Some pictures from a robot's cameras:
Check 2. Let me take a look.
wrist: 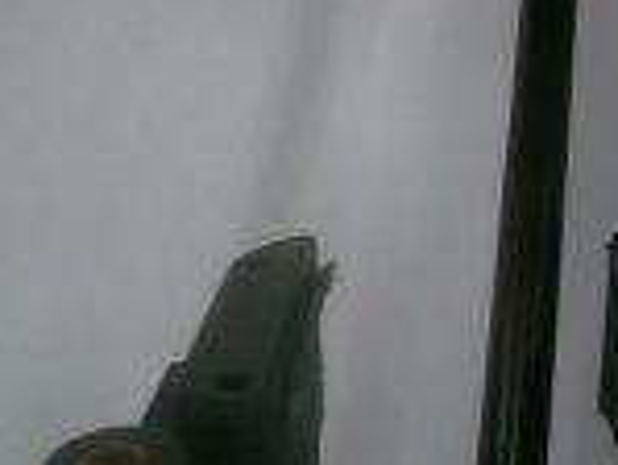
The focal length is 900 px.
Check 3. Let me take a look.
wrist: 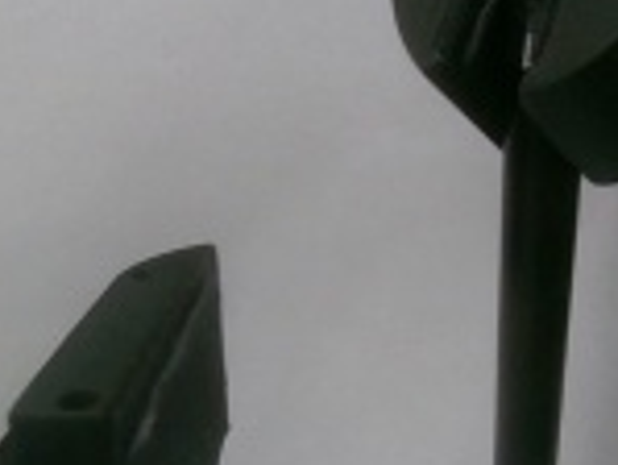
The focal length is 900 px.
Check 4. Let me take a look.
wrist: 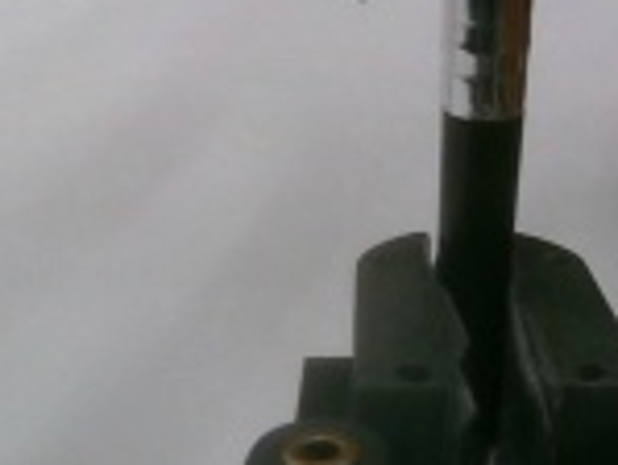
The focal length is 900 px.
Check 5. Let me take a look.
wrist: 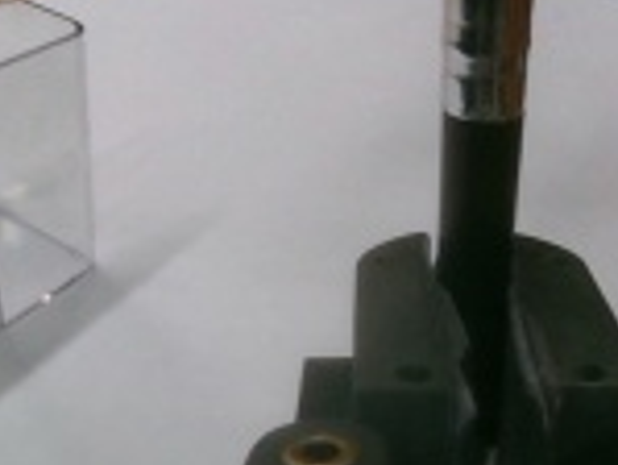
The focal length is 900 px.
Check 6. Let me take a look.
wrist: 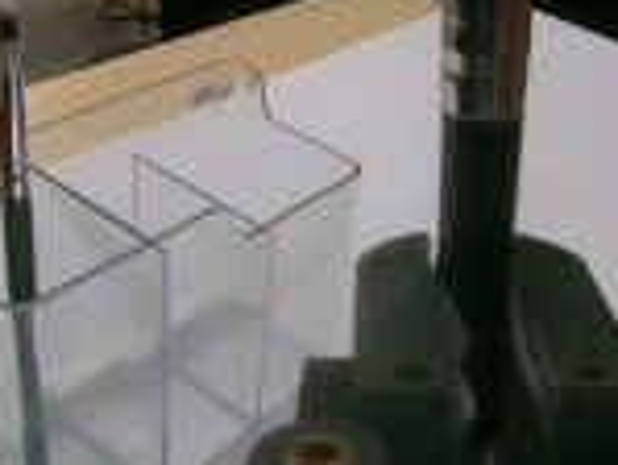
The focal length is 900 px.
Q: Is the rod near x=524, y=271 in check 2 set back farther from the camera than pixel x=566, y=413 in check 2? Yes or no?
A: no
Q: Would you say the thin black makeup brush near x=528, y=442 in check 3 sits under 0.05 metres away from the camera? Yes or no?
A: no
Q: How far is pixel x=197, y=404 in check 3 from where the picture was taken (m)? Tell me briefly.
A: 0.087 metres from the camera.
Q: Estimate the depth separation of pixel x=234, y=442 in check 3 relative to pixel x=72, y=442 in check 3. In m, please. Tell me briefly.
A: By about 0.152 metres.
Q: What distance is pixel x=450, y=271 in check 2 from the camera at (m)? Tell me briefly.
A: About 0.162 metres from the camera.
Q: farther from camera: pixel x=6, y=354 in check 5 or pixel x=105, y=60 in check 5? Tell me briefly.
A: My answer is pixel x=105, y=60 in check 5.
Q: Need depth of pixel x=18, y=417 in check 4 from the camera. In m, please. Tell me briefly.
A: Approximately 0.221 metres.
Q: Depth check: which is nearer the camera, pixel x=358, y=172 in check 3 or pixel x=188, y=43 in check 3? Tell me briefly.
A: That would be pixel x=358, y=172 in check 3.
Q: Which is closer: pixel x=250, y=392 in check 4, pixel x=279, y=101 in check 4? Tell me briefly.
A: Closer: pixel x=250, y=392 in check 4
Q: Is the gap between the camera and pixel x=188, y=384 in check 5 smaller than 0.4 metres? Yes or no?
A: yes
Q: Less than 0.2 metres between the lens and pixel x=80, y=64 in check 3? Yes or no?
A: no
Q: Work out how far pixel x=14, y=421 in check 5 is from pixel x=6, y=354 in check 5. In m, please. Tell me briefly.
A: The distance is about 0.026 metres.
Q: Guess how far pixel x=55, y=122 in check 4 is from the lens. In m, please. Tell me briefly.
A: Around 0.317 metres.
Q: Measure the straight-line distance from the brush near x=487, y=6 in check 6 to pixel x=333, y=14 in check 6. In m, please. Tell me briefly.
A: Somewhere around 0.596 metres.
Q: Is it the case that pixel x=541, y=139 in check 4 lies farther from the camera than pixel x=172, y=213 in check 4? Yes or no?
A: yes
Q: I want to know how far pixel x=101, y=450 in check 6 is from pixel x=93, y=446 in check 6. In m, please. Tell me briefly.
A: I'd say 0.004 metres.
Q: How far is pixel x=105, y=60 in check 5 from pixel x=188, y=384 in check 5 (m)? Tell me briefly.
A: Roughly 0.202 metres.
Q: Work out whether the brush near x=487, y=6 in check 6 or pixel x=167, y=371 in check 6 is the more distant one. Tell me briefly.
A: Pixel x=167, y=371 in check 6 is more distant.
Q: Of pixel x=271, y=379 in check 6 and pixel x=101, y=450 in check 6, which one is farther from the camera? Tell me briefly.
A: Pixel x=271, y=379 in check 6, by depth.
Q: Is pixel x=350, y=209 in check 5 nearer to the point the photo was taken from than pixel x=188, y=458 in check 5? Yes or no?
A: no
